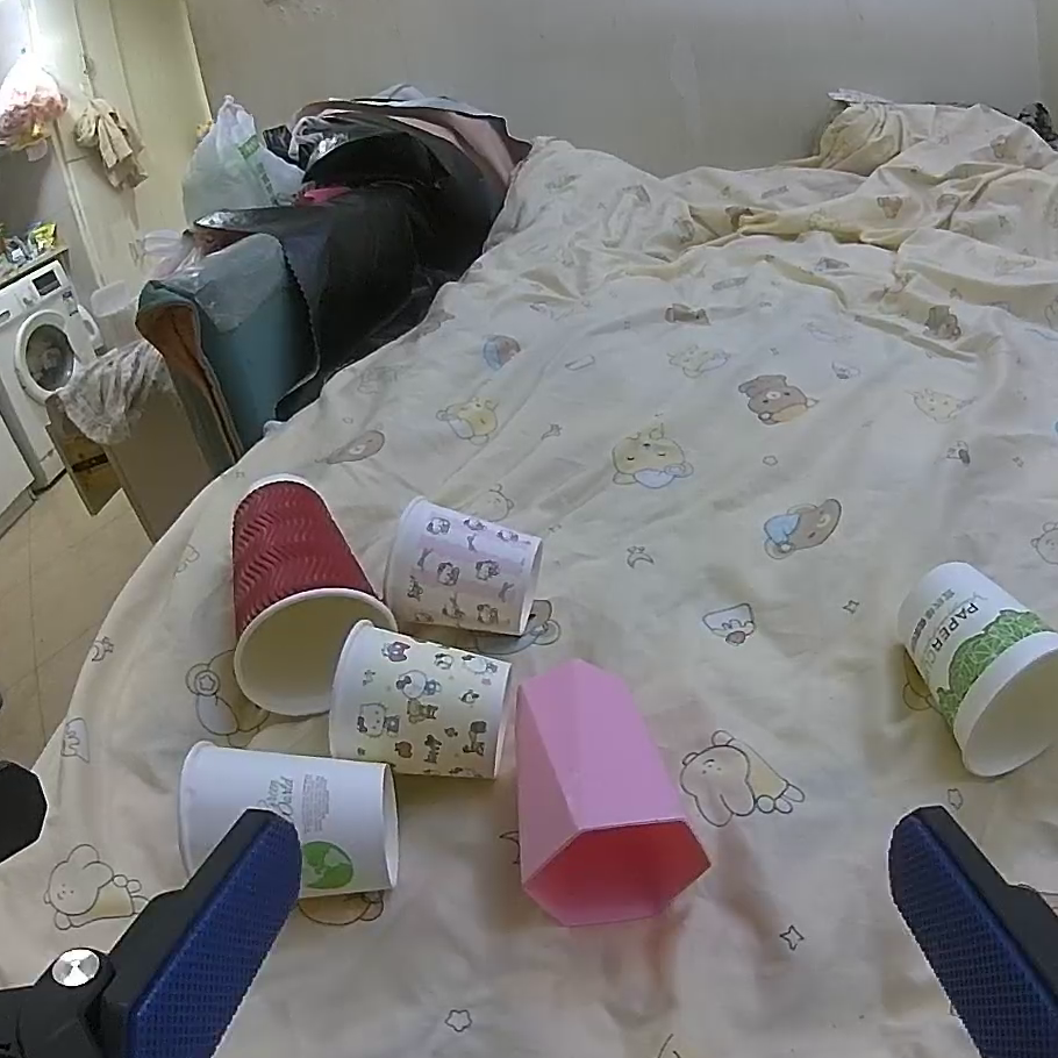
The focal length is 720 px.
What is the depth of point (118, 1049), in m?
0.06
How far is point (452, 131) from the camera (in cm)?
109.5
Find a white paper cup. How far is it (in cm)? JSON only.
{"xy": [1007, 680], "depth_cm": 24.6}
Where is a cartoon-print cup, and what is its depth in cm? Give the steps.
Pixel: (458, 570)
Opposite edges: (390, 555), (533, 593)
Apparent span = √((533 - 390)² + (593 - 555)²) = 148 px
Real span ≈ 7.5 cm
Depth = focal length × real span / apparent span = 720 × 7.5 / 148 = 36.5 cm
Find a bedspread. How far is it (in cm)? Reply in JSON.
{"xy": [755, 397], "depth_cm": 54.2}
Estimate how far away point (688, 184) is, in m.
1.19
